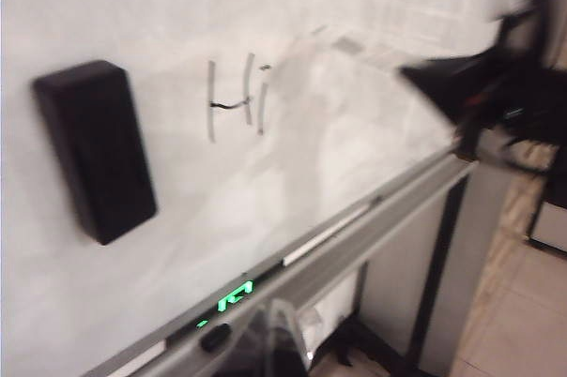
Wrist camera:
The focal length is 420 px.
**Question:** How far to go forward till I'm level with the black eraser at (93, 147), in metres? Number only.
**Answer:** 0.177

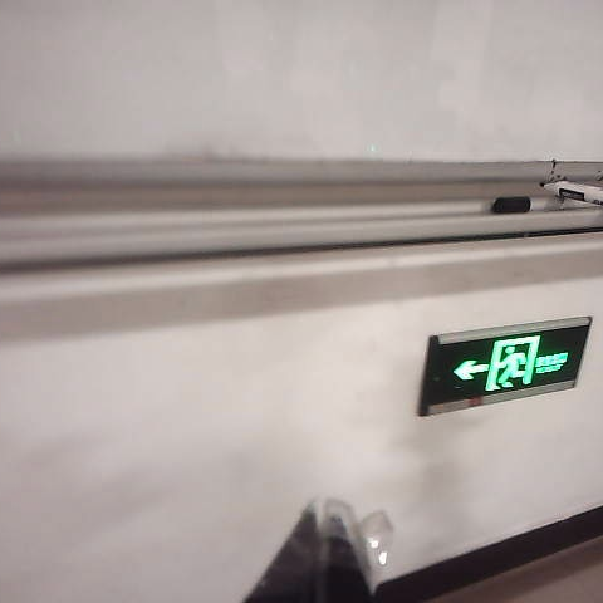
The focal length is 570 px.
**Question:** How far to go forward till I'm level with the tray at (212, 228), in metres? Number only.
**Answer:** 0.310

